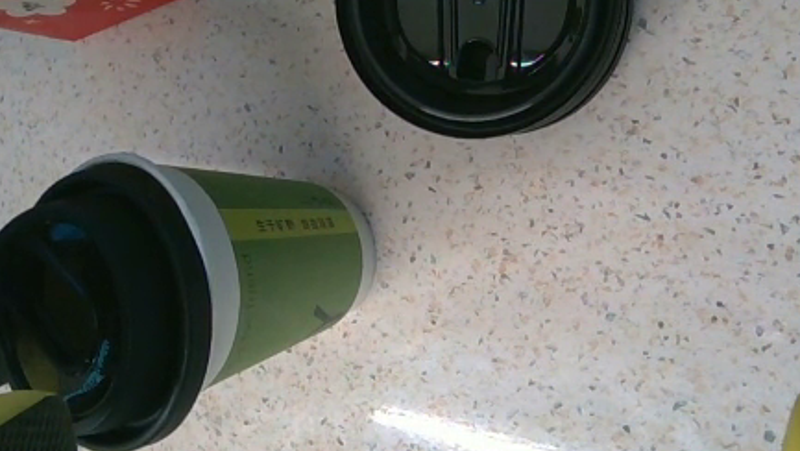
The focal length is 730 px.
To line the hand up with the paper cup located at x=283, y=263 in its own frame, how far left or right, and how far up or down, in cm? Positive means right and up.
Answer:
-5, -7
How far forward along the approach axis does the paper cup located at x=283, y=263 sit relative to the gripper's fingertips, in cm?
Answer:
14
